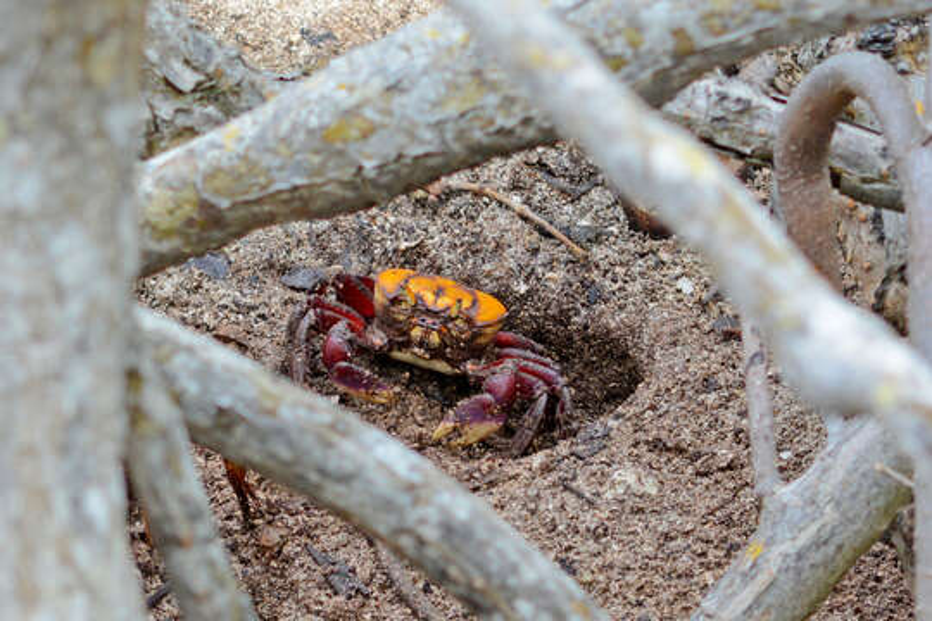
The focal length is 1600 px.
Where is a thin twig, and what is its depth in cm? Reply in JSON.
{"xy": [760, 413], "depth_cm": 68.3}
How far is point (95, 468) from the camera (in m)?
0.446
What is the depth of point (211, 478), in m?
0.854
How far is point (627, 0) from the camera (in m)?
0.534
